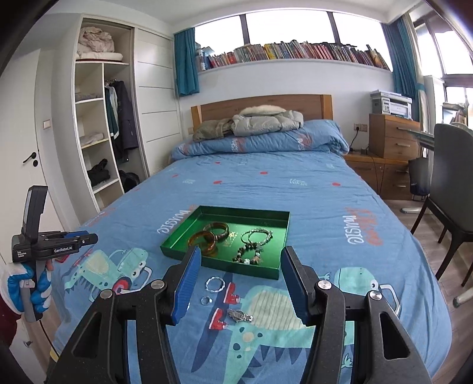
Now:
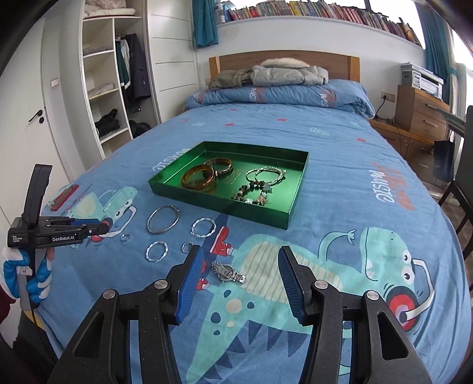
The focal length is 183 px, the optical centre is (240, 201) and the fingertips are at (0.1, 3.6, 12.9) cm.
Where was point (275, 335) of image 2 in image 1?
[280, 352]
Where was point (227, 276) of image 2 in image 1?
[240, 317]
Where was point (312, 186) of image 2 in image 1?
[295, 241]
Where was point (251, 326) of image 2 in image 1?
[262, 348]
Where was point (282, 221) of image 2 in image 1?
[274, 274]
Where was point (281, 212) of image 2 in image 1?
[273, 268]
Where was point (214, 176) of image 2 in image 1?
[215, 240]
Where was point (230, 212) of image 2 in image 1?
[233, 271]
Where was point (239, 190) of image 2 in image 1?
[238, 252]
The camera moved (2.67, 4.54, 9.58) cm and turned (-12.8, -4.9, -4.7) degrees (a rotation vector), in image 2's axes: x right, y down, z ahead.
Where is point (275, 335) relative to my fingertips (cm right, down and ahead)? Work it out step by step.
In image 1: (280, 352)
Lens distortion: too large to triangulate
Depth by eye ≈ 15.5 cm
Right of the camera ≈ 3.8 cm
Down from the camera ≈ 14.5 cm
Offset = (right, down, depth) - fingertips = (3.8, 14.5, 15.5) - (0.1, 3.6, 12.9) = (3.7, 10.9, 2.6) cm
Between the fingers? no
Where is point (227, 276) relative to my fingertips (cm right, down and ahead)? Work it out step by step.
In image 1: (240, 317)
Lens distortion: too large to triangulate
Depth by eye ≈ 21.8 cm
Right of the camera ≈ -1.7 cm
Down from the camera ≈ 9.5 cm
Offset = (right, down, depth) - fingertips = (-1.7, 9.5, 21.8) - (0.1, 3.6, 12.9) = (-1.8, 5.9, 8.9) cm
Between the fingers? no
